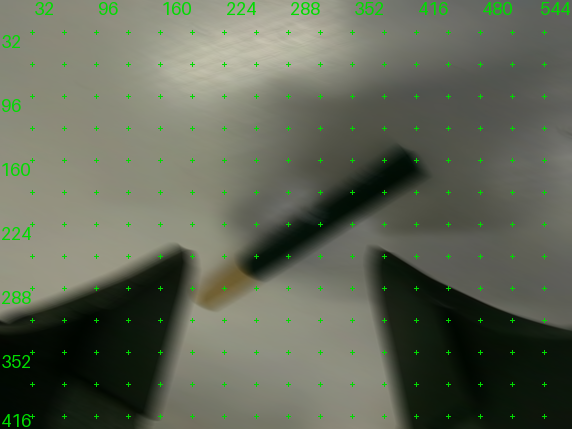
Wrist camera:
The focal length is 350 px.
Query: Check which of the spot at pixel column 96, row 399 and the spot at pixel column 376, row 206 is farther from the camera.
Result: The more distant is the spot at pixel column 376, row 206.
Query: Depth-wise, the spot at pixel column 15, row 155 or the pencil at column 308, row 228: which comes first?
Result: That's the pencil at column 308, row 228.
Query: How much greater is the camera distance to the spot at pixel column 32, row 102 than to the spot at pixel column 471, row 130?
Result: The gap is 0.031 m.
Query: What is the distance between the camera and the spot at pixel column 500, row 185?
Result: Approximately 0.139 m.
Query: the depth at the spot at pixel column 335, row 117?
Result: Roughly 0.139 m from the viewpoint.
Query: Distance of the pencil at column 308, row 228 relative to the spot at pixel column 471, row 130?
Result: Approximately 0.075 m.
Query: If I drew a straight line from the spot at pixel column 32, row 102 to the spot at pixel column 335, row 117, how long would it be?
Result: 0.142 m
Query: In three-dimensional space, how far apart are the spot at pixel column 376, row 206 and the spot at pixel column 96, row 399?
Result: Straight line: 0.119 m.
